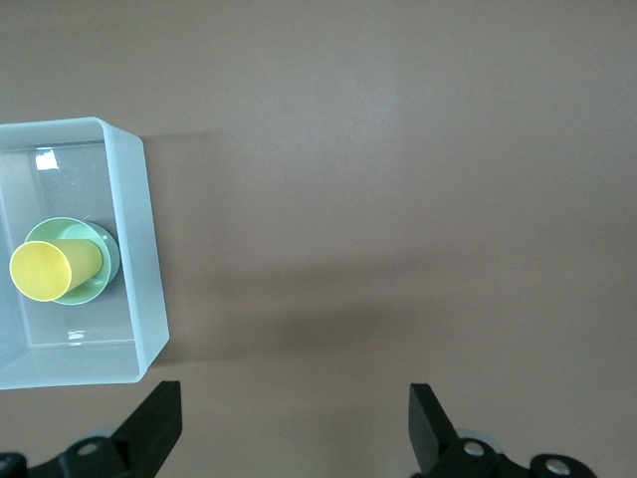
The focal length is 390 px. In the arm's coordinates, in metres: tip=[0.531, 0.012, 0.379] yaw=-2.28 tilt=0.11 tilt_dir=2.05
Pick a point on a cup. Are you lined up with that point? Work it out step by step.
Cup: pixel (56, 266)
Spot straight below the gripper: (325, 235)
Error right in the image ≈ -0.327 m
Error up in the image ≈ -0.017 m
Image right, in the arm's axes = (cos(yaw), sin(yaw)) = (cos(-2.28), sin(-2.28)) = (-0.651, -0.759)
Image up, in the arm's axes = (-sin(yaw), cos(yaw)) = (0.759, -0.651)
Move = error right * image right + error up * image up = -0.327 * (-0.651, -0.759) + (-0.017) * (0.759, -0.651) = (0.200, 0.259) m
New position = tip + move = (0.531, 0.012) + (0.200, 0.259) = (0.731, 0.271) m
Distance to move = sqrt(0.200^2 + 0.259^2) = 0.327 m
Lined up (within 0.02 m)? 0.327 >= 0.02, so no
